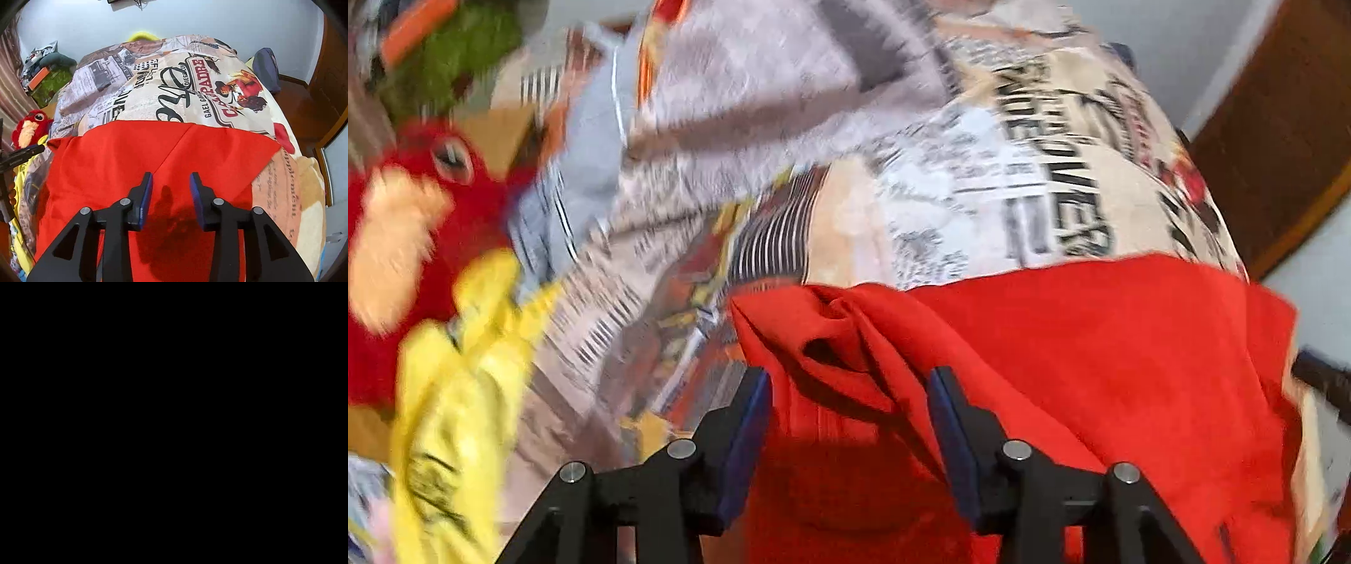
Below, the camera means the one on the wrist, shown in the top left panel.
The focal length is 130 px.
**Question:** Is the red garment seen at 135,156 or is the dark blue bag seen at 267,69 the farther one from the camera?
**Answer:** The dark blue bag is the more distant one.

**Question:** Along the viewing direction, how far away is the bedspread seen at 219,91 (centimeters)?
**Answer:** The bedspread seen at 219,91 sits about 33.0cm away.

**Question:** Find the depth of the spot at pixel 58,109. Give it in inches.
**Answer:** The camera is 15.0in from the spot at pixel 58,109.

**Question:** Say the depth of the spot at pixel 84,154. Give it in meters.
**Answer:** Roughly 0.200m.

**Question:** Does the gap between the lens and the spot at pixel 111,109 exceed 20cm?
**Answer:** Yes.

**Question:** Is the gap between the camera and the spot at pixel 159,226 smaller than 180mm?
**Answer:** Yes.

